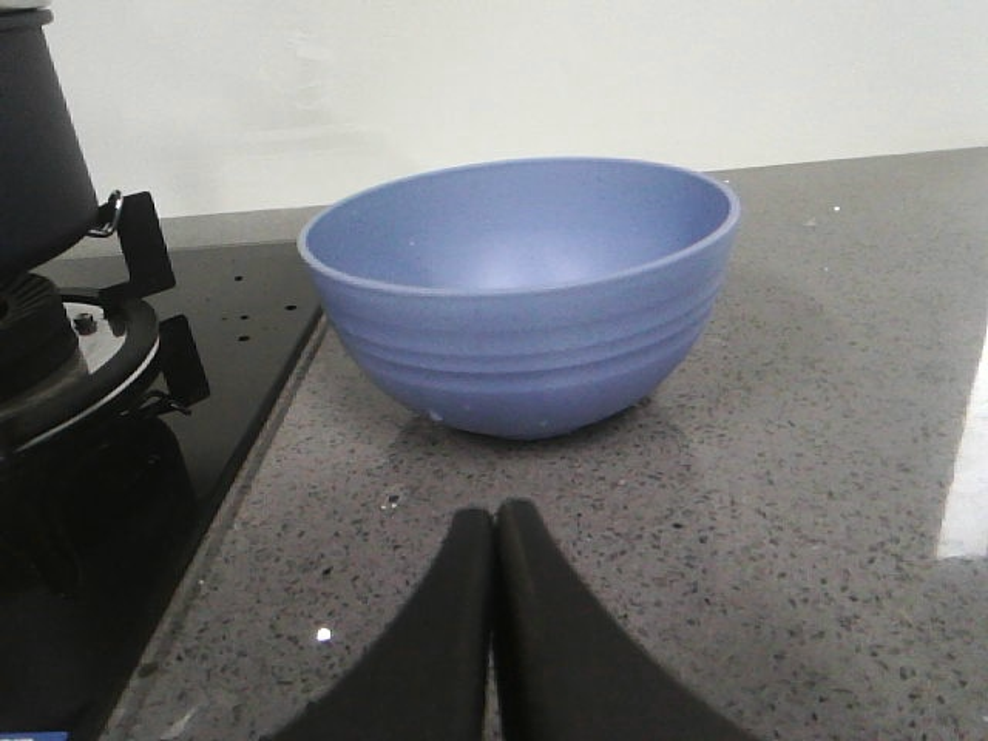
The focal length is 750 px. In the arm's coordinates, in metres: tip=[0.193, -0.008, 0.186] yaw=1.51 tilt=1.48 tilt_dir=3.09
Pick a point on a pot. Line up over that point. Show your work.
Pot: pixel (31, 139)
Where the gripper would land: below the picture
Gap right in the picture ≈ -0.161 m
Gap up in the picture ≈ 0.189 m
Picture right, in the arm's axes = (cos(yaw), sin(yaw)) = (cos(1.51), sin(1.51)) = (0.061, 0.998)
Picture up, in the arm's axes = (-sin(yaw), cos(yaw)) = (-0.998, 0.061)
Move = gap right * picture right + gap up * picture up = -0.161 * (0.061, 0.998) + 0.189 * (-0.998, 0.061) = (-0.198, -0.149) m
New position = tip + move = (0.193, -0.008) + (-0.198, -0.149) = (-0.005, -0.157) m
Length of the move = sqrt((-0.198)^2 + (-0.149)^2) = 0.248 m
Lined up already (within 0.02 m)? 0.248 >= 0.02, so no
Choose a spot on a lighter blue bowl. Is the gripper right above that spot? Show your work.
Lighter blue bowl: pixel (516, 294)
Where the gripper would land: below the picture
Gap right in the picture ≈ 0.006 m
Gap up in the picture ≈ 0.091 m
Picture right, in the arm's axes = (cos(yaw), sin(yaw)) = (cos(1.51), sin(1.51)) = (0.061, 0.998)
Picture up, in the arm's axes = (-sin(yaw), cos(yaw)) = (-0.998, 0.061)
Move = gap right * picture right + gap up * picture up = 0.006 * (0.061, 0.998) + 0.091 * (-0.998, 0.061) = (-0.090, 0.012) m
New position = tip + move = (0.193, -0.008) + (-0.090, 0.012) = (0.103, 0.004) m
Length of the move = sqrt((-0.090)^2 + 0.012^2) = 0.091 m
Lined up (within 0.02 m)? 0.091 >= 0.02, so no
